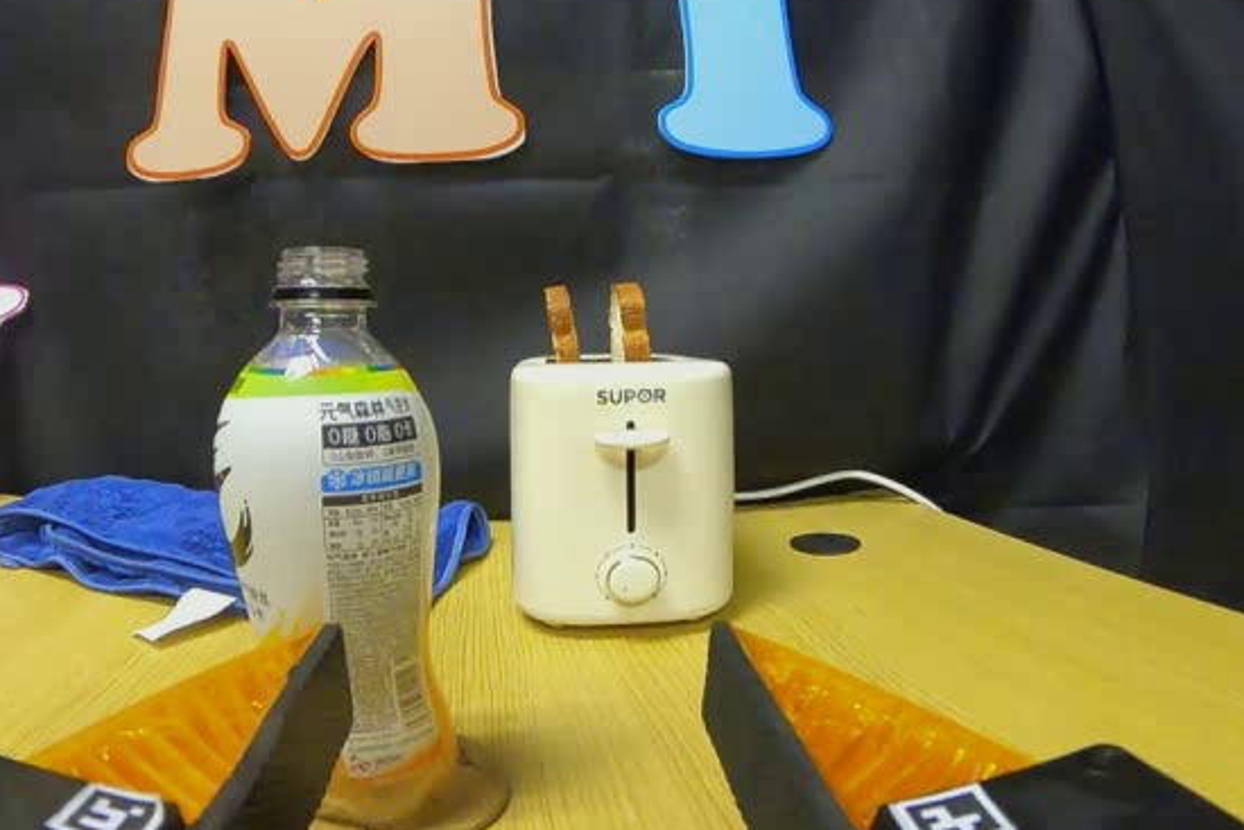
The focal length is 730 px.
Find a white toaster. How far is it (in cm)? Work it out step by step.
Location: (616, 419)
Edge pixels: (512, 490), (733, 490)
Size in pixels = 733 - 512 = 221 px
Physical size ≈ 12.7 cm
Depth = focal length · physical size / size in pixels = 730 · 12.7 / 221 = 42.0 cm
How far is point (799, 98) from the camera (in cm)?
70.8
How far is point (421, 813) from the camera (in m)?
0.201
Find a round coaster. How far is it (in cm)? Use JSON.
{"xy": [464, 803], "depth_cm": 21.2}
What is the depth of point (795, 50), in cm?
71.0
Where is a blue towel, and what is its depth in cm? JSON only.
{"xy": [134, 532], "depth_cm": 49.7}
